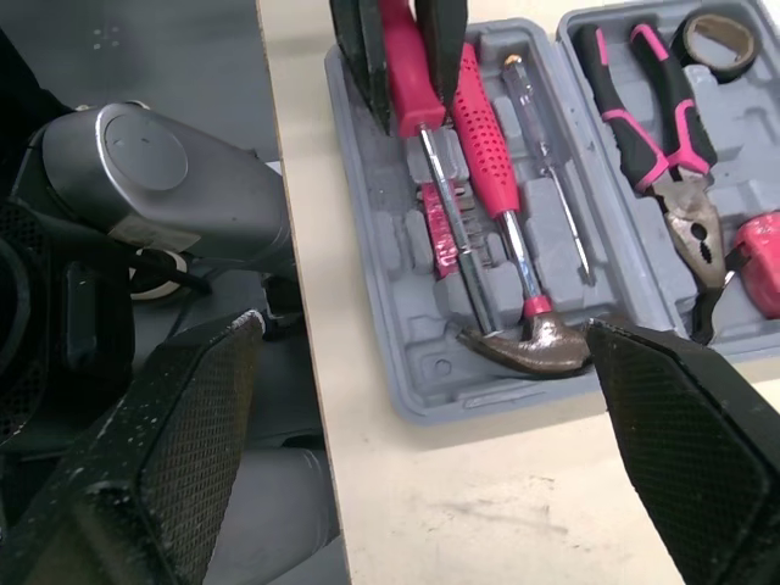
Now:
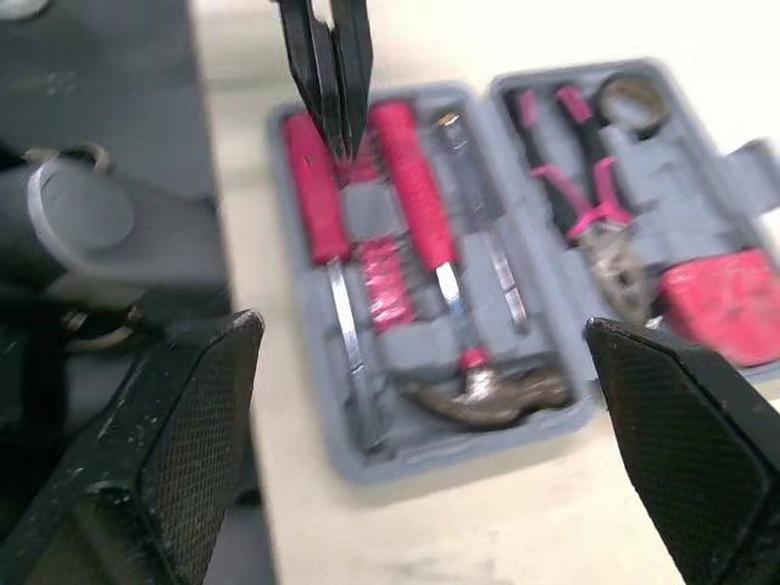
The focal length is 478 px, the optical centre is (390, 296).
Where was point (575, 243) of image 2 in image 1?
[647, 191]
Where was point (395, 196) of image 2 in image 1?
[458, 140]
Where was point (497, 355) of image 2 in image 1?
[562, 303]
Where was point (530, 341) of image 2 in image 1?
[596, 291]
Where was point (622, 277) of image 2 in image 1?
[695, 228]
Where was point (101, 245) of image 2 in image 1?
[159, 190]
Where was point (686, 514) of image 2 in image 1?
on the gripper
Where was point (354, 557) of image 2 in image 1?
[412, 494]
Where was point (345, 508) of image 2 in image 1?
[404, 448]
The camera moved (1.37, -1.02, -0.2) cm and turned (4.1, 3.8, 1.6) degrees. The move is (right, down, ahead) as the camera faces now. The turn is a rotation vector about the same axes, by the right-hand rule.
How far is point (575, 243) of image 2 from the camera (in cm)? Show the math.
Same point in image 1: (647, 191)
Lens distortion: small
With the camera's turn undone = (647, 191) rotated by (-4.1, -3.8, -1.6) degrees = (602, 223)
Parallax in x = 602 - 575 = 27 px
Pixels from centre = 602 - 390 = 212 px
Depth = (focal length * move right - pixels from centre * move ahead) / parallax = (478 * 1.37 - 212 * (-0.2)) / 27 = (654.86 - (-42.4)) / 27 = 697.26 / 27 = 25.8 cm
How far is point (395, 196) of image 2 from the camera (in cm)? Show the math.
Same point in image 1: (458, 140)
Lens distortion: small
With the camera's turn undone = (458, 140) rotated by (-4.1, -3.8, -1.6) degrees = (421, 177)
Parallax in x = 421 - 395 = 26 px
Pixels from centre = 421 - 390 = 31 px
Depth = (focal length * move right - pixels from centre * move ahead) / parallax = (478 * 1.37 - 31 * (-0.2)) / 26 = (654.86 - (-6.2)) / 26 = 661.06 / 26 = 25.4 cm
